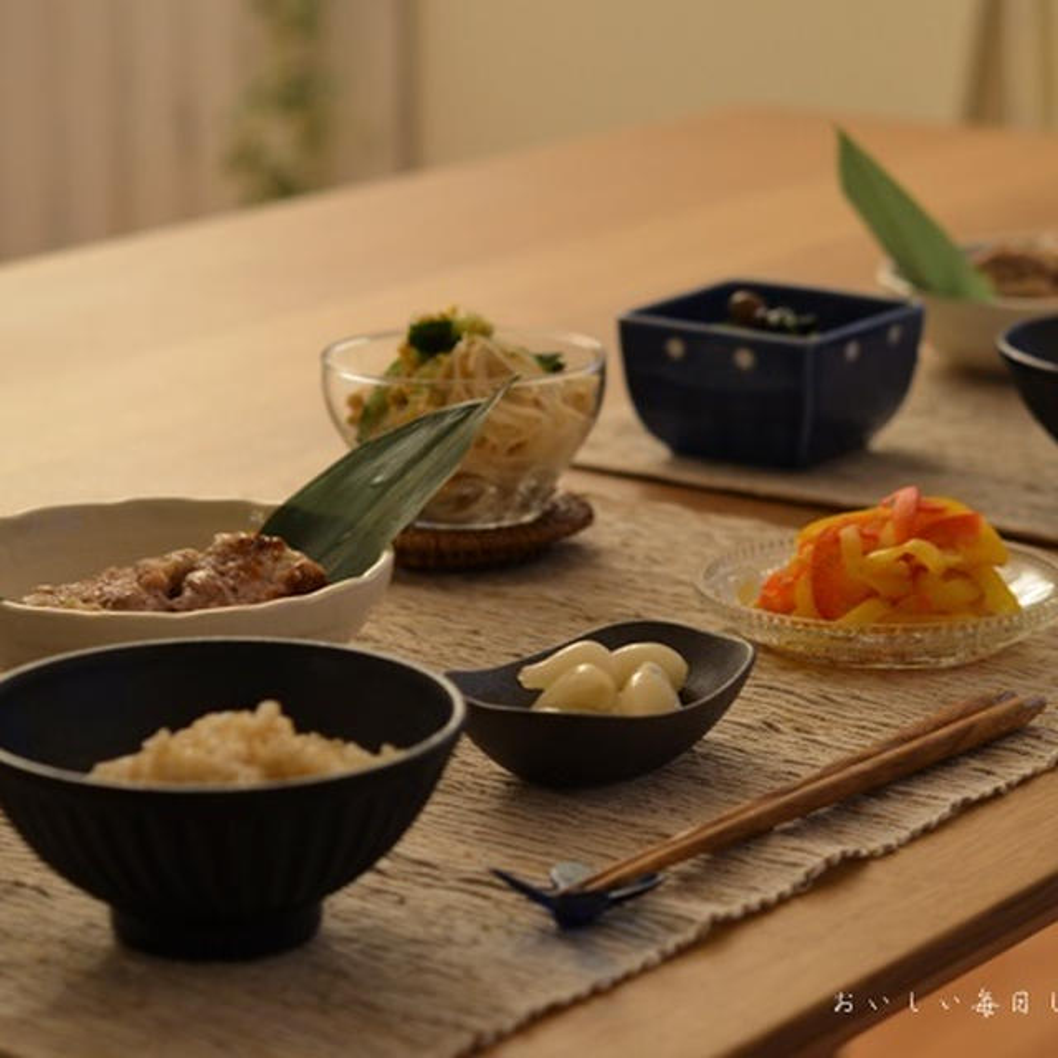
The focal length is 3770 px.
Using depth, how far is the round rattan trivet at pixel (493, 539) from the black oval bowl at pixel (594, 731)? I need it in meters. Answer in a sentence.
The black oval bowl at pixel (594, 731) lies at a distance from the round rattan trivet at pixel (493, 539) of about 0.248 meters.
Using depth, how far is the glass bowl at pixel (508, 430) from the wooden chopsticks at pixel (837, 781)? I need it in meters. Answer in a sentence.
The wooden chopsticks at pixel (837, 781) lies at a distance from the glass bowl at pixel (508, 430) of about 0.291 meters.
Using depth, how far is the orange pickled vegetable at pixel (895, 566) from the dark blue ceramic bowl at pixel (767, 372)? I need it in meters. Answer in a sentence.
The dark blue ceramic bowl at pixel (767, 372) lies at a distance from the orange pickled vegetable at pixel (895, 566) of about 0.260 meters.
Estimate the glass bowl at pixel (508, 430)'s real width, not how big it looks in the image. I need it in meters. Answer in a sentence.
The estimated width of the glass bowl at pixel (508, 430) is 0.099 meters.
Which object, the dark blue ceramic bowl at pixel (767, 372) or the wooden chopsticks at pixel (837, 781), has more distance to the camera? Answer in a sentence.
Between the dark blue ceramic bowl at pixel (767, 372) and the wooden chopsticks at pixel (837, 781), the one lying at greater depth is the dark blue ceramic bowl.
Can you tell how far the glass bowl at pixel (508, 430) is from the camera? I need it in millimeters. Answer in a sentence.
The glass bowl at pixel (508, 430) is at a depth of 1425 millimeters.
